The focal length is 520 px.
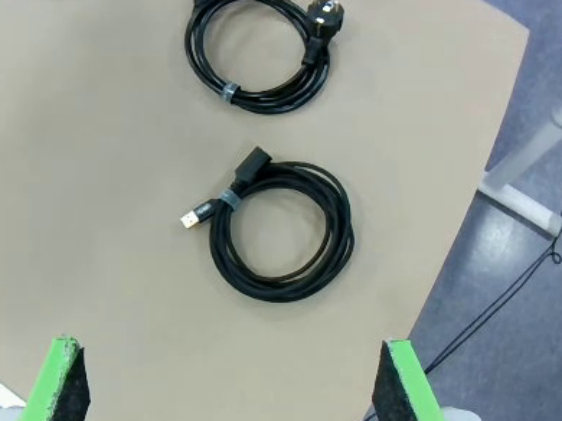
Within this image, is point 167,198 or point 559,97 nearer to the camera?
point 167,198

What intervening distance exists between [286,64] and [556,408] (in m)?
1.278

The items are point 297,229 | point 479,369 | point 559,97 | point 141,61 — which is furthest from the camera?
point 559,97

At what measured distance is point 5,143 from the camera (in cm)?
47.5

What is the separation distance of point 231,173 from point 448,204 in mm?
204

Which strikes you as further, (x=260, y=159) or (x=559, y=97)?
(x=559, y=97)

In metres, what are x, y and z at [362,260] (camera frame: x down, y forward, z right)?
(0.043, 0.455, 0.072)

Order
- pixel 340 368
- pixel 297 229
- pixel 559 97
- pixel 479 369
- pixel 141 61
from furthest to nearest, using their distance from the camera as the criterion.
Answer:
1. pixel 559 97
2. pixel 479 369
3. pixel 141 61
4. pixel 297 229
5. pixel 340 368

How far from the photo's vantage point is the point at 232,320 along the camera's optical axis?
0.436 metres

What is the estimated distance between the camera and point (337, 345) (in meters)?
0.434

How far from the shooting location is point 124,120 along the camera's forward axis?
48.5 cm

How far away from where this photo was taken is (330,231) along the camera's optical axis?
1.463 ft

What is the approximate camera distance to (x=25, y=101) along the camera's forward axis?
48.8cm

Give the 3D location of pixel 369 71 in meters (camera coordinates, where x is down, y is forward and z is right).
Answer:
(-0.139, 0.508, 0.091)

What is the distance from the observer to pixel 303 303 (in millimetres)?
443

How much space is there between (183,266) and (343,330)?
15.0 centimetres

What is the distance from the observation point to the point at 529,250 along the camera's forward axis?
4.513 ft

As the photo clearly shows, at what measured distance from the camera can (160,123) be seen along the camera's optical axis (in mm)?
485

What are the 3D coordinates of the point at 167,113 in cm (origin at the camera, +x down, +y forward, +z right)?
(-9.4, 48.8, -10.8)

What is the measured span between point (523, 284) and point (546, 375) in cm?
26.4

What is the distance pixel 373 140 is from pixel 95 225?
27.1 cm

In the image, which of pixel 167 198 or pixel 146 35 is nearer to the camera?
pixel 167 198

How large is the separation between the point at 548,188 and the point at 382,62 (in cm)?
115.7
